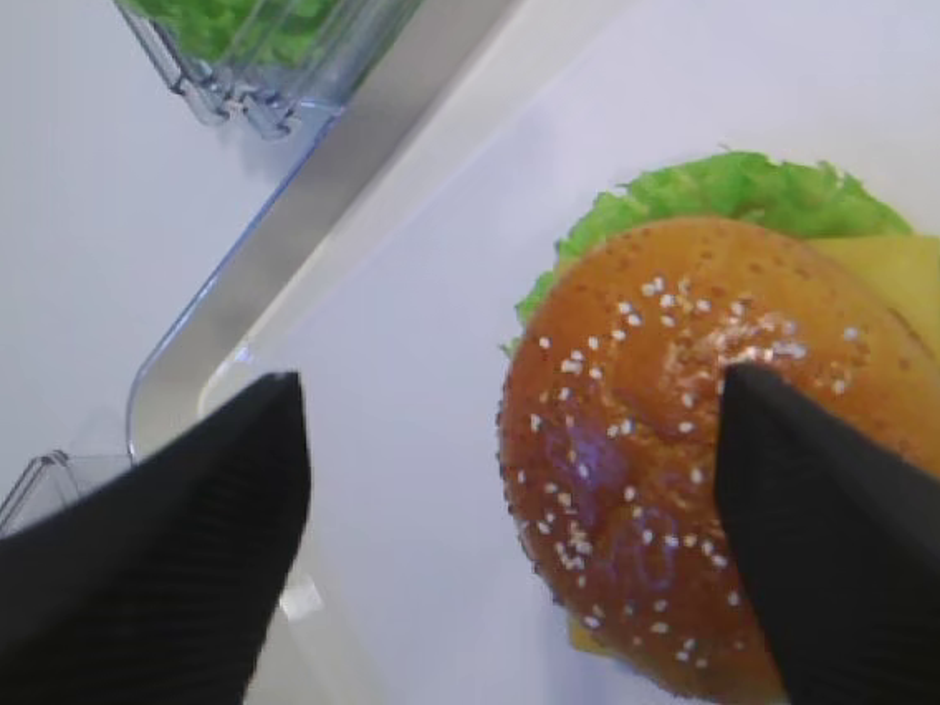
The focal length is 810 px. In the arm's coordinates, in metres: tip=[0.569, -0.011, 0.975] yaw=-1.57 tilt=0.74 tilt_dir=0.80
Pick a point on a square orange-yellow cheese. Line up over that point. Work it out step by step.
Square orange-yellow cheese: at (899, 267)
Going straight down, the gripper lands at: (614, 438)
Error right in the picture ≈ 0.046 m
Error up in the picture ≈ 0.032 m
Picture right, in the arm's axes = (cos(yaw), sin(yaw)) = (cos(-1.57), sin(-1.57)) = (0.001, -1.000)
Picture up, in the arm's axes = (-sin(yaw), cos(yaw)) = (1.000, 0.001)
Move = error right × picture right + error up × picture up = 0.046 × (0.001, -1.000) + 0.032 × (1.000, 0.001) = (0.032, -0.046) m
New position = tip + move = (0.569, -0.011) + (0.032, -0.046) = (0.601, -0.057) m
Length of the move = √(0.032² + (-0.046)²) = 0.056 m
Already lined up (within 0.02 m)? 0.056 ≥ 0.02, so no
